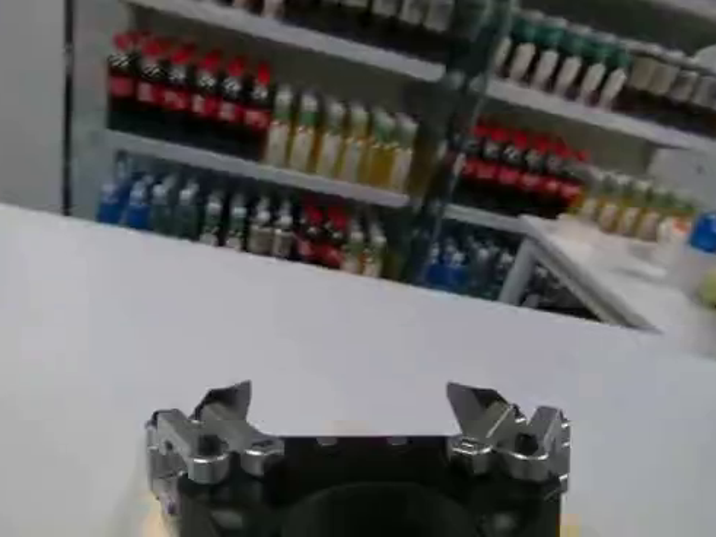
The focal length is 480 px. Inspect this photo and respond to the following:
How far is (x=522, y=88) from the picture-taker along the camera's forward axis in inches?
55.84

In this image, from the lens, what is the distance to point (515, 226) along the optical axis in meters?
1.520

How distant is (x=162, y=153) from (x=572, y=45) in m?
1.178

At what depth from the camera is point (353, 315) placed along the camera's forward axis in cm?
58.4

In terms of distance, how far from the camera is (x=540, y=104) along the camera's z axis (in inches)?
56.28

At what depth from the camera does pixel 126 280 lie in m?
0.511

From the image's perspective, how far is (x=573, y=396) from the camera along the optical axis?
56.2cm

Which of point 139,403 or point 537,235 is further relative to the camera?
point 537,235

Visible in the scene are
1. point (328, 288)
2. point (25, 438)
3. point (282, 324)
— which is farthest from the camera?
point (328, 288)

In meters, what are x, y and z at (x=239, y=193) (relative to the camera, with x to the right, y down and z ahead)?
(-0.383, -0.241, 1.530)

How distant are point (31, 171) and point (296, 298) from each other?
178.8 cm

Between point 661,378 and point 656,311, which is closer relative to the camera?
point 661,378

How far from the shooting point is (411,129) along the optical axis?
1.393 meters

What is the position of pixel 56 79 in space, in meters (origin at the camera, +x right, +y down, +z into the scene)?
(-1.116, -0.698, 1.697)

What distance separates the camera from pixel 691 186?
1746mm

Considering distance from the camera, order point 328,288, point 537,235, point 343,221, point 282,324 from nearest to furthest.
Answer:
point 282,324 → point 328,288 → point 537,235 → point 343,221

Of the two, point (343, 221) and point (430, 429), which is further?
point (343, 221)

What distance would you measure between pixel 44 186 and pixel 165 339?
181.4cm

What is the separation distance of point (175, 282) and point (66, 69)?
0.871 m

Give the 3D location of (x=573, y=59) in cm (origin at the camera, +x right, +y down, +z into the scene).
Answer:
(60.4, -58.9, 140.2)

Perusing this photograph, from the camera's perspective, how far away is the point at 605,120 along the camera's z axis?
1.481 meters

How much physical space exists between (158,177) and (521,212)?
1.147 metres

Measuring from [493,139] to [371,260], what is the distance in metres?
0.511
